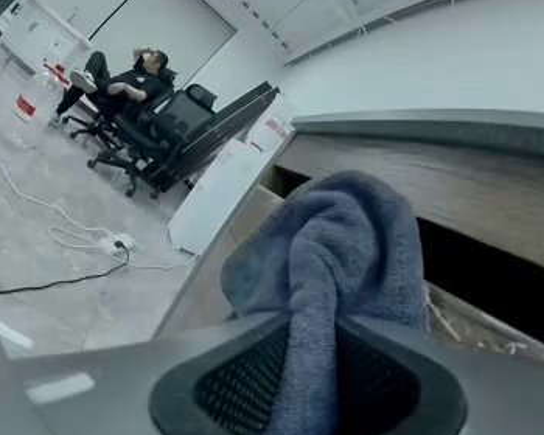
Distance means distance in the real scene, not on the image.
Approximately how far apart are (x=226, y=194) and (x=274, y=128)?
547 mm

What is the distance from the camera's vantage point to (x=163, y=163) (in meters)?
2.215

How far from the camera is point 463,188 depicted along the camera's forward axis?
0.084m

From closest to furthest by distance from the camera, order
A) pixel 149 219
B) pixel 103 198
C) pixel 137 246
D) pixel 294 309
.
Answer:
1. pixel 294 309
2. pixel 137 246
3. pixel 103 198
4. pixel 149 219

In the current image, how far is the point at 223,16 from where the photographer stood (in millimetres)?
2821

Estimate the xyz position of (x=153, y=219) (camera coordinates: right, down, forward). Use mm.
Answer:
(-850, 23, 1633)

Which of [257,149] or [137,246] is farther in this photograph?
[257,149]

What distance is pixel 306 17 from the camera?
7.828 feet

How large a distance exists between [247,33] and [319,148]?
3930mm

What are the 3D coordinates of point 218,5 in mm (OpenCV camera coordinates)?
(-936, -3098, 2737)

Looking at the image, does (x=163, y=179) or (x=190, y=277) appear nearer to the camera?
(x=190, y=277)

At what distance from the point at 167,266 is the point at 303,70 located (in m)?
2.662

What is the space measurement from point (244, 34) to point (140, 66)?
1.868 meters

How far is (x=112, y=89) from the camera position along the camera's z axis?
167.3cm

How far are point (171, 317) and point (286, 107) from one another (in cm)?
154.3

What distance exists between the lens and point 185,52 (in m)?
2.884

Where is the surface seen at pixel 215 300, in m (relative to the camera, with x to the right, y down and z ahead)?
(-0.053, 0.076, 0.212)

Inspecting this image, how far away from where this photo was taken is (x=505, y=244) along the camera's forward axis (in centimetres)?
6.1

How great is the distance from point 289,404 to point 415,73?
145.7cm

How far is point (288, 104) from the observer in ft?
4.987

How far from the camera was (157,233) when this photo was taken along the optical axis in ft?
4.982

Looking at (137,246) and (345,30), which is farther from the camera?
(345,30)

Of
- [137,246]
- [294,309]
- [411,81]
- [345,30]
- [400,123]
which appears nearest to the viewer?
[294,309]
